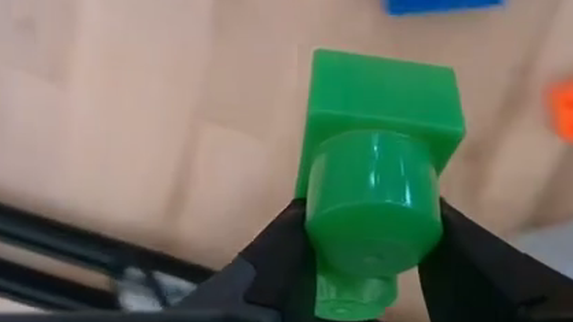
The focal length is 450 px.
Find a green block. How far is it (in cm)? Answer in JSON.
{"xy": [384, 130], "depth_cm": 8.9}
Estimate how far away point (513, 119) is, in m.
0.285
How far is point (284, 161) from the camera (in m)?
0.309
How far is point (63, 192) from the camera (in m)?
0.333
